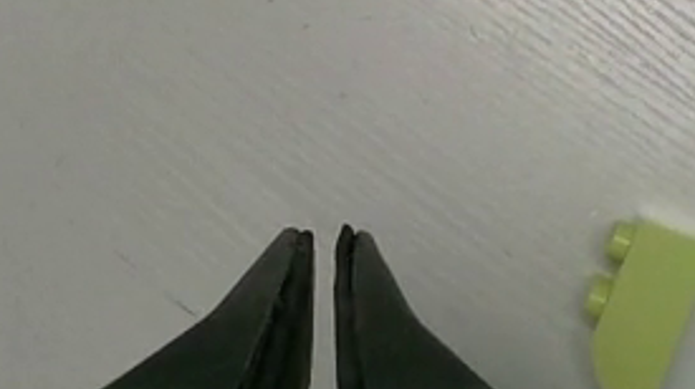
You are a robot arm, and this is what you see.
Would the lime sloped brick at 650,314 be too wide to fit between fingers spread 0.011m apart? Yes.
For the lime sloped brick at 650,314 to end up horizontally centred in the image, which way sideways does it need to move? left
